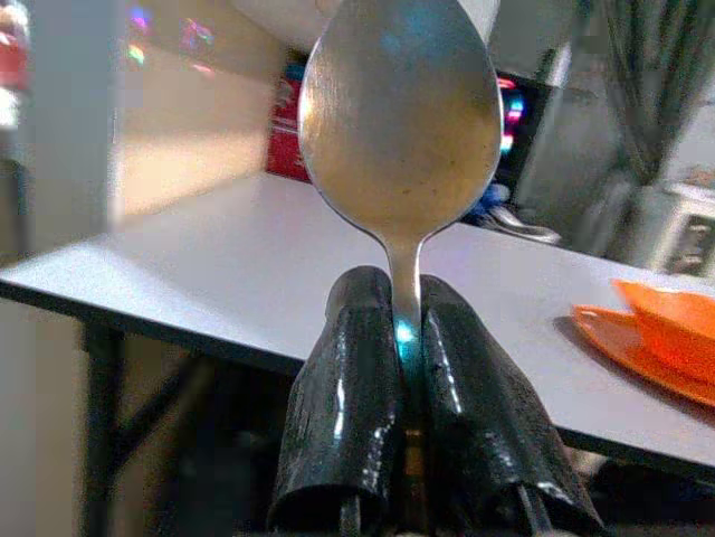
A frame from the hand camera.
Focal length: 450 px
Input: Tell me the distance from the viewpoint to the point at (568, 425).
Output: Approx. 32.0 centimetres
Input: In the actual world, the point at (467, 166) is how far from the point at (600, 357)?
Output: Approx. 42.9 centimetres
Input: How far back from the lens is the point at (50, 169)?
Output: Approx. 45.1 centimetres
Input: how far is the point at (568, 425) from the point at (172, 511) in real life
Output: Approx. 88.1 centimetres
